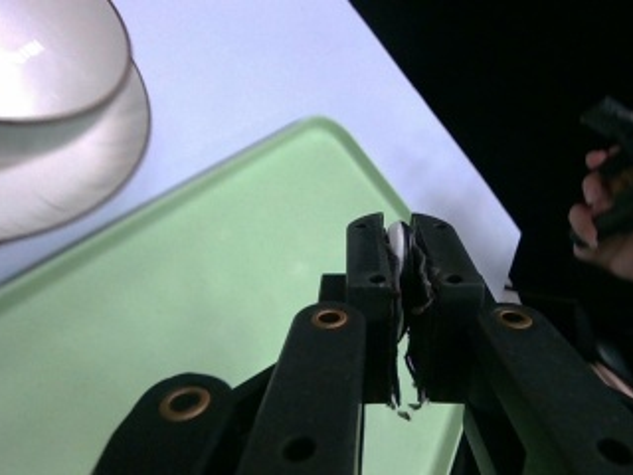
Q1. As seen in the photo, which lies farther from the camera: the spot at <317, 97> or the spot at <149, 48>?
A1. The spot at <317, 97>.

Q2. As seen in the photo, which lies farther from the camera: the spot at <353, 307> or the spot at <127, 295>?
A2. The spot at <127, 295>.

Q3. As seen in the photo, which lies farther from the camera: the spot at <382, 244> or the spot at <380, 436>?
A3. The spot at <380, 436>.

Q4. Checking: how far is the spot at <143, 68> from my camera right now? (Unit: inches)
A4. 12.1 inches.

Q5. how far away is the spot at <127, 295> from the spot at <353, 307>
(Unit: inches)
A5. 7.5 inches.

